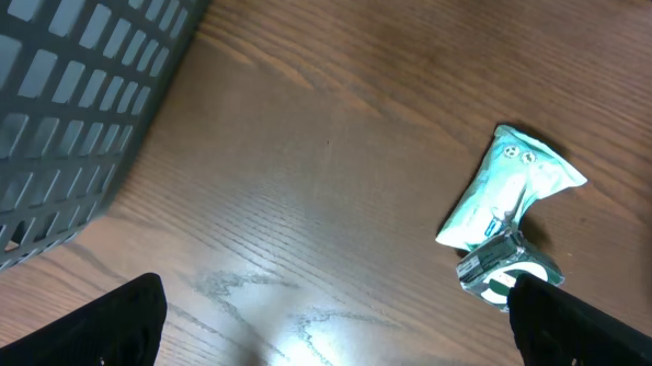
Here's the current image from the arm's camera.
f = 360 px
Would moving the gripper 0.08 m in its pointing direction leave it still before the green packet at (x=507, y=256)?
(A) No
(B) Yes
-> (B)
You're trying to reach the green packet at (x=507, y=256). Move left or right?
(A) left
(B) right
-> (B)
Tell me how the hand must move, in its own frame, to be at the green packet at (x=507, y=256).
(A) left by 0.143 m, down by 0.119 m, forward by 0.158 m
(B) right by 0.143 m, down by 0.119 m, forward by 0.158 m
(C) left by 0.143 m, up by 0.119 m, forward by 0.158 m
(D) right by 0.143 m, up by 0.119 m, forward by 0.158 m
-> (B)
